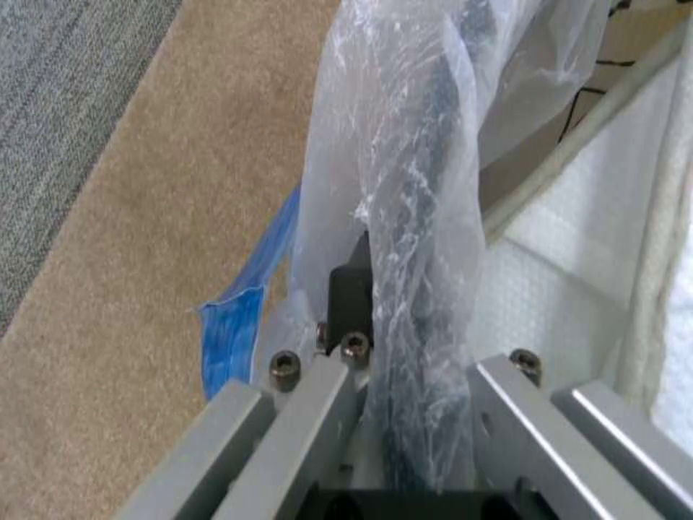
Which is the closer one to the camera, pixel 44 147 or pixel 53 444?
pixel 53 444

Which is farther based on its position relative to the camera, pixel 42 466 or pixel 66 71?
pixel 66 71

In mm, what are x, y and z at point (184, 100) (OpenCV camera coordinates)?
(-187, -142, 408)

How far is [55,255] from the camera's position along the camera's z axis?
375mm

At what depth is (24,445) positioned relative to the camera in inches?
13.57

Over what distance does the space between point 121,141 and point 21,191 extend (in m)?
0.11

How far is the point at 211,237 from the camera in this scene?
1.263ft

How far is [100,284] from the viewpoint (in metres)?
0.37

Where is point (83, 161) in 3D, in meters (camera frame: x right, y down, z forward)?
(-0.296, -0.086, 0.394)

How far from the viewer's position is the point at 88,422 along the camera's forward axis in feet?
1.15

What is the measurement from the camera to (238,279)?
37.4 cm

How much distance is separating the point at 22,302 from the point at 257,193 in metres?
0.26

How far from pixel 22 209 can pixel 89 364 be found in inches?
6.11

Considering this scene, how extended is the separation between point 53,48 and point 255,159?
0.876 feet

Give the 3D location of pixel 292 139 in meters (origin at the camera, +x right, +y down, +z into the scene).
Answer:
(-0.060, -0.106, 0.407)

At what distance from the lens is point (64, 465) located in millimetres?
342

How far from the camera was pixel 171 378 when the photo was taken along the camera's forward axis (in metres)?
0.36

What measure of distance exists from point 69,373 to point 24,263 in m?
0.11

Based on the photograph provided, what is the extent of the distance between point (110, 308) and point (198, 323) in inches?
3.69

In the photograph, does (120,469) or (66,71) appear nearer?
(120,469)

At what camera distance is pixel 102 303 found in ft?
1.21
